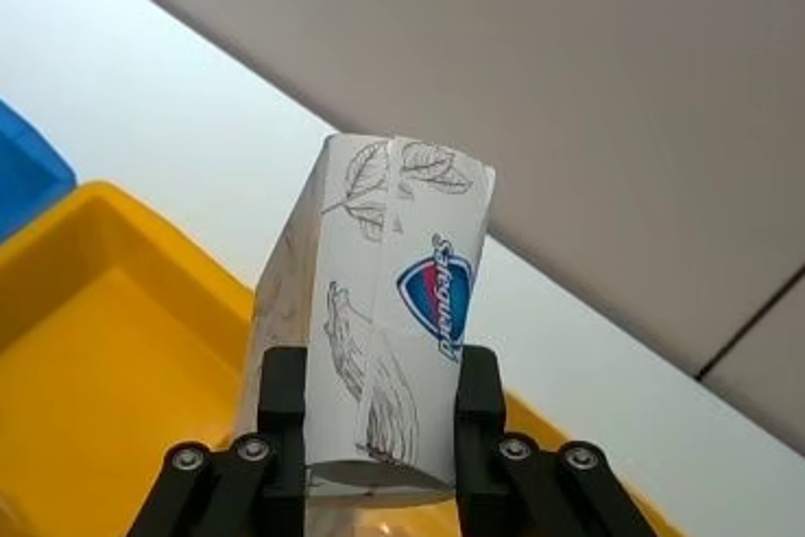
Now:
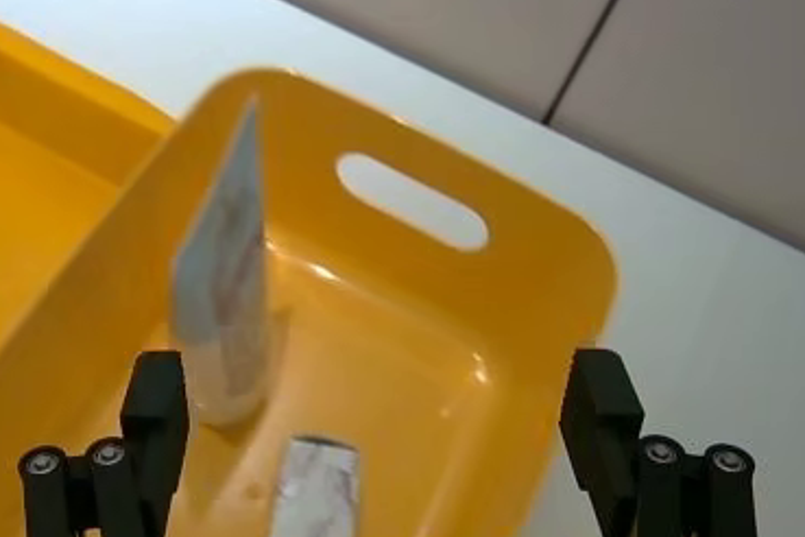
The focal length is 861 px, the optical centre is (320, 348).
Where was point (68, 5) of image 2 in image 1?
[239, 184]
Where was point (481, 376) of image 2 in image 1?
out of view
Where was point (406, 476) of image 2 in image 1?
out of view
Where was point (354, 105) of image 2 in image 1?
hidden
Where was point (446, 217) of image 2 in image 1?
hidden
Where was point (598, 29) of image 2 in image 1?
[770, 310]
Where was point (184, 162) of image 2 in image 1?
hidden
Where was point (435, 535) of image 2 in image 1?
out of view
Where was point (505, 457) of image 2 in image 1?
out of view
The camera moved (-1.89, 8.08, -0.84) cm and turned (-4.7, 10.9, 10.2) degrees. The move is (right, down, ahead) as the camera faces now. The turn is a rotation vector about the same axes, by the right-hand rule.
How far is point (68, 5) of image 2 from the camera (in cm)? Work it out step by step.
In image 1: (239, 184)
Lens distortion: small
Corrected for the turn = (239, 184) rotated by (4.7, -10.9, -10.2) degrees = (30, 135)
Disparity in y = 135 − 5 = 130 px
Pixels from centre = 135 − 348 = -213 px
Depth = (focal length × move down − pixels from centre × move ahead) / disparity = (861 × 8.08 − (-213) × (-0.84)) / 130 = (6956.88 − 178.92) / 130 = 6777.96 / 130 = 52.1 cm
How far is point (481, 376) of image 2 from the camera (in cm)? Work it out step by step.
In image 1: out of view, so can't triangulate
Estimated depth ≈ 45.1 cm
